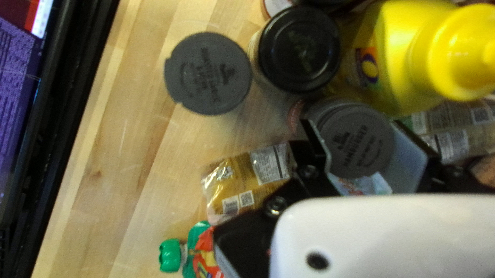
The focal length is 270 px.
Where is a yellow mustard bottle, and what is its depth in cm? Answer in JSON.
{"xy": [418, 42], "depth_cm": 12.1}
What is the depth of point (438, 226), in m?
0.077
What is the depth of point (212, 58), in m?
0.131
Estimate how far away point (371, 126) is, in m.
0.146
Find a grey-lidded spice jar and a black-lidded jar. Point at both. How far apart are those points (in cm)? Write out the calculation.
Grey-lidded spice jar: pixel (208, 78), depth ≈ 13.3 cm
Black-lidded jar: pixel (294, 47), depth ≈ 13.6 cm
Difference in the image plane ≈ 4.6 cm
Depth difference = 13.6 - 13.3 = 0.3 cm
Total distance = √(difference in the image plane² + depth difference²) = √(4.6² + 0.3²) = 4.6 cm
